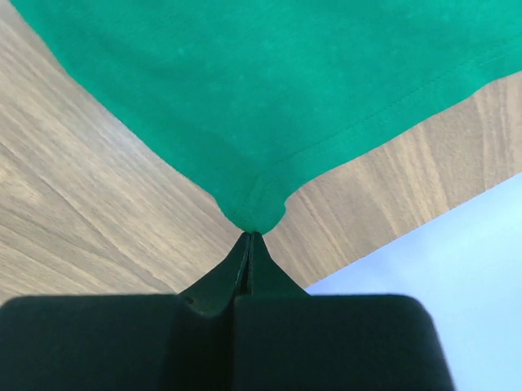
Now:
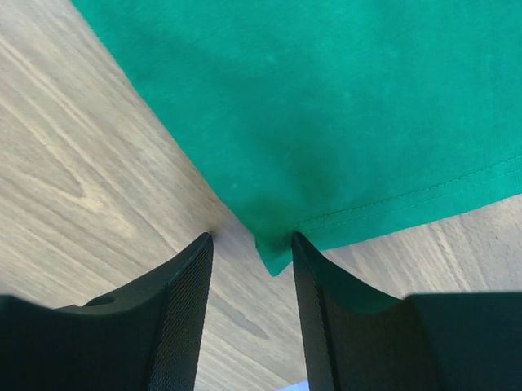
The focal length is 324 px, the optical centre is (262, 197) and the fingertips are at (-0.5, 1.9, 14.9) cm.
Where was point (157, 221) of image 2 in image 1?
[61, 187]
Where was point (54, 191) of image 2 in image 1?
out of view
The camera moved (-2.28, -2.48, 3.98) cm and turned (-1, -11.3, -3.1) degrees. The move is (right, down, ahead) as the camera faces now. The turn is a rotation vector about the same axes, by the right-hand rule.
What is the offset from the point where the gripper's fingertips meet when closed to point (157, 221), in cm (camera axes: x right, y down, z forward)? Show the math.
Same point in image 1: (61, 187)
Lens distortion: small
Corrected for the turn = (61, 187) rotated by (1, 11.3, 3.1) degrees = (141, 174)
Shift in y = 174 - 221 = -47 px
Pixels from centre = 174 - 197 = -23 px
Depth = (focal length * move down - pixels from centre * move ahead) / shift = (324 * (-2.48) - (-23) * 3.98) / (-47) = (-803.52 - (-91.54)) / (-47) = -711.98 / (-47) = 15.1 cm
Right of the camera = (x - centre x) * depth / focal length = (157 - 262) * 15.1 / 324 = -4.9 cm
Down from the camera = (y - centre y) * depth / focal length = (221 - 197) * 15.1 / 324 = 1.1 cm
Offset = (right, down, depth) - fingertips = (-4.9, 1.1, 15.1) - (-0.5, 1.9, 14.9) = (-4.4, -0.8, 0.2) cm
Is that point where the fingertips would close? maybe
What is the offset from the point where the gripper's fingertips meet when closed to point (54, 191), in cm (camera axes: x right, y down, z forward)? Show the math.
Same point in image 1: out of view, so can't triangulate
Depth ≈ 14.1 cm
Right of the camera ≈ -9.2 cm
Down from the camera ≈ -0.3 cm
Offset = (right, down, depth) - fingertips = (-9.2, -0.3, 14.1) - (-0.5, 1.9, 14.9) = (-8.7, -2.2, -0.8) cm
Is that point where the fingertips would close? no
